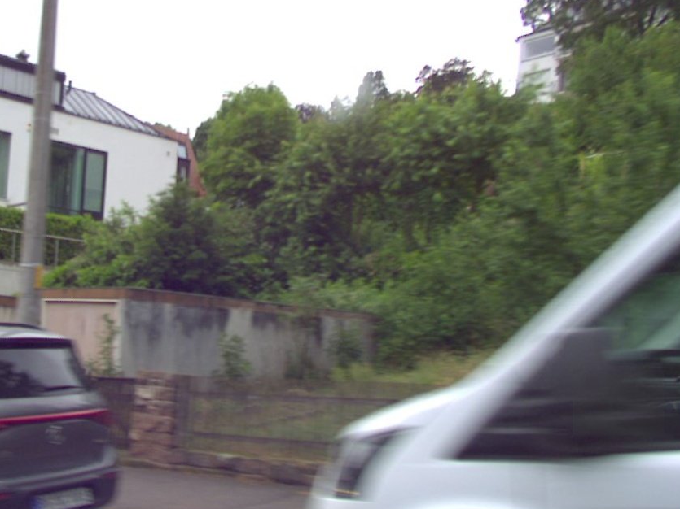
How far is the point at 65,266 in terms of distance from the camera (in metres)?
24.5

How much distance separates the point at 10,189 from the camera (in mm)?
30481

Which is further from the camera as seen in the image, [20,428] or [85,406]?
[85,406]

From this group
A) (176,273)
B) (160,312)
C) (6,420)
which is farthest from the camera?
(176,273)

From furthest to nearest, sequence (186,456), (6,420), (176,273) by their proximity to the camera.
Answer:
(176,273), (186,456), (6,420)

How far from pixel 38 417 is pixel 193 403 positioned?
4138mm

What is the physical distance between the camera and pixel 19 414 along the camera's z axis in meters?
4.80

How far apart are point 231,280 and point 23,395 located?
1525 centimetres

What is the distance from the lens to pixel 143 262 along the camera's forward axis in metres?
19.4

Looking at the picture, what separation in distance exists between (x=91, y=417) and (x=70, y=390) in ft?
0.80

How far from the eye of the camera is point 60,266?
80.4 feet

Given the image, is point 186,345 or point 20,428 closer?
point 20,428

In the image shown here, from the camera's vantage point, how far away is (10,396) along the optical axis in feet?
15.4

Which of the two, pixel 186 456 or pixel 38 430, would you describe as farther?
pixel 186 456

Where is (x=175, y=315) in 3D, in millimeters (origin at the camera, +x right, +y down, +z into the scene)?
(-2621, 925, 12879)

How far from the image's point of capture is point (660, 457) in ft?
8.12

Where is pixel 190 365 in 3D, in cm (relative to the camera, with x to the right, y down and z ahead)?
(-238, 173, 1294)

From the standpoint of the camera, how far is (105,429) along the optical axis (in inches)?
217

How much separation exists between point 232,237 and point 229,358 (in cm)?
861

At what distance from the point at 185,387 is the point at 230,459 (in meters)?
1.01

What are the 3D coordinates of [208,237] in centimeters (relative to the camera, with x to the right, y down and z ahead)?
(-324, -45, 1996)

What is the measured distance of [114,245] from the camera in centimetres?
2065

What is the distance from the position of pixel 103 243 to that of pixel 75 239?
15.2 feet
